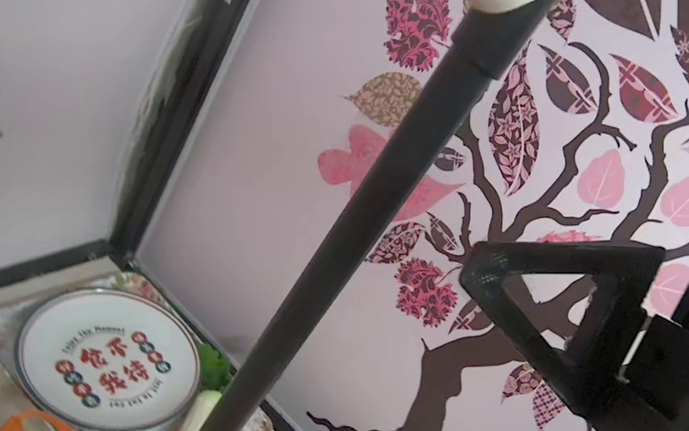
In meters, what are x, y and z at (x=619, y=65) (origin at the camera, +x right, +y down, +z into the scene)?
(0.281, -0.141, 0.517)

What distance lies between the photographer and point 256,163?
0.747 meters

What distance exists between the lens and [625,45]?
51.2 cm

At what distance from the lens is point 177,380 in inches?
27.07

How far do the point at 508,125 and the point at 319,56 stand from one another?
246 mm

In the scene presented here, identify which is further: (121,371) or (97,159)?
(97,159)

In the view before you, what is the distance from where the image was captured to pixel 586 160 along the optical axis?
543 mm

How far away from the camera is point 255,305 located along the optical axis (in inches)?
31.23

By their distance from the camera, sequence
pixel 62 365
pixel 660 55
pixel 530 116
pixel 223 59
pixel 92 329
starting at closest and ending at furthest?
pixel 660 55, pixel 530 116, pixel 62 365, pixel 92 329, pixel 223 59

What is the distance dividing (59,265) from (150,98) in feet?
0.823

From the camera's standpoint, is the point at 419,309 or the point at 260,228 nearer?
the point at 419,309

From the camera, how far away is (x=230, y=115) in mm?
756

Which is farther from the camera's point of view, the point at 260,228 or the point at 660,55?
the point at 260,228

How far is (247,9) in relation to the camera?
0.710 meters

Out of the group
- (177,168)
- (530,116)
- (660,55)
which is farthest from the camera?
(177,168)

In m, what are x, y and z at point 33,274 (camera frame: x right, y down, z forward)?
(-0.403, 0.079, 0.740)

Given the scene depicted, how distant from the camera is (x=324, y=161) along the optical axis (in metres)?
0.694

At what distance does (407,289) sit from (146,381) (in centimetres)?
34.6

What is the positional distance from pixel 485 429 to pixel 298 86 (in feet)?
1.581

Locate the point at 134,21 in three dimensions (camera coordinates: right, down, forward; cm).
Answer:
(-23.3, -20.1, 66.4)

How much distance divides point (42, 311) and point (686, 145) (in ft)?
2.422

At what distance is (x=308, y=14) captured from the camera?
672 mm

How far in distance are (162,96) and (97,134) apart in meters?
0.100
